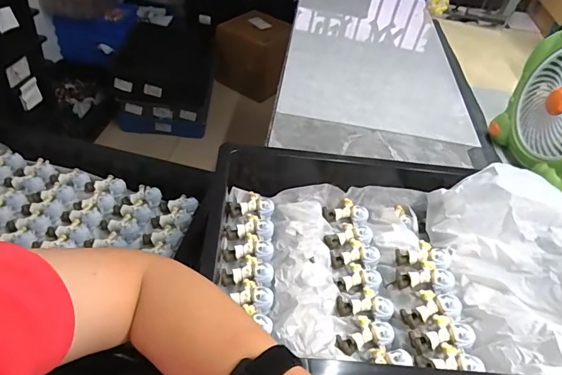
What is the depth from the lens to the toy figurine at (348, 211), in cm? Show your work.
Edge pixels: (322, 210), (367, 211)
Physical size across the line of sight ≈ 6.2 cm
Apparent size = sqrt((367 - 322)^2 + (211 - 210)^2) = 45 px
Focal length ≈ 410 px
Distance = focal length * physical size / apparent size = 410 * 6.2 / 45 = 56.5 cm
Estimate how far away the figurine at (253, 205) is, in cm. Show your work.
Edge pixels: (227, 200), (273, 211)
Physical size across the line of sight ≈ 6.5 cm
Apparent size = sqrt((273 - 227)^2 + (211 - 200)^2) = 47 px
Distance = focal length * physical size / apparent size = 410 * 6.5 / 47 = 56.7 cm
